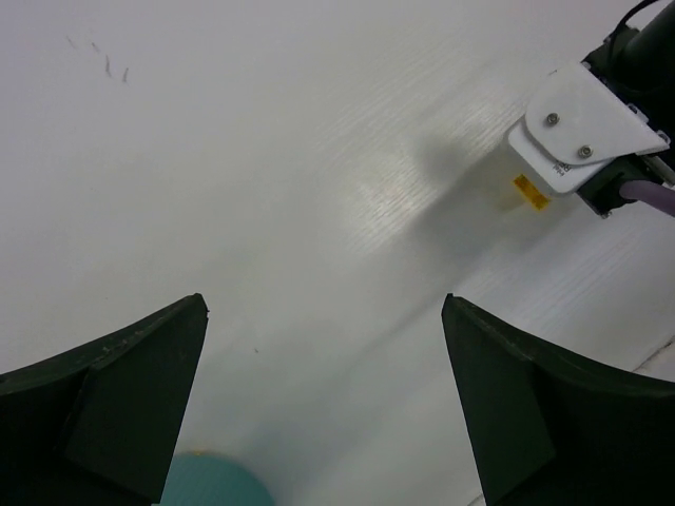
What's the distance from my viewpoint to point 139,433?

10.1 centimeters

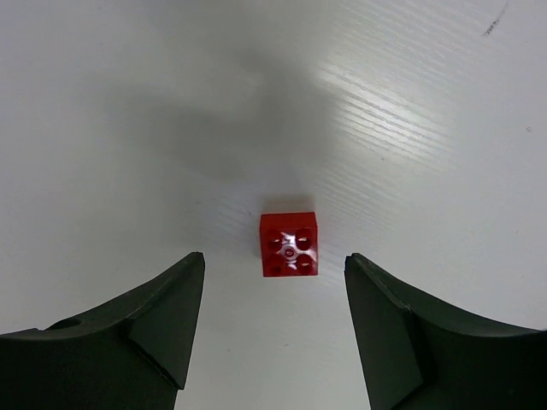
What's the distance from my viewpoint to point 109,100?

17.0 centimeters

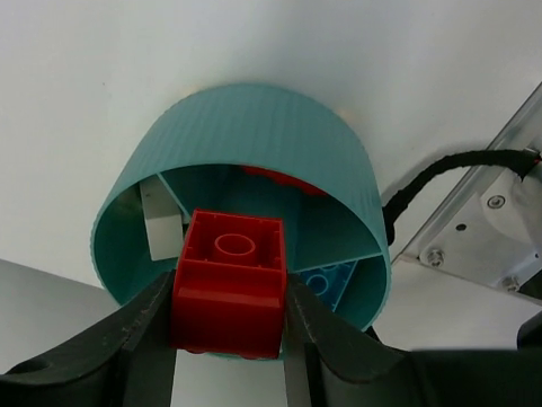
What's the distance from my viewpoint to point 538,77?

23.4 centimeters

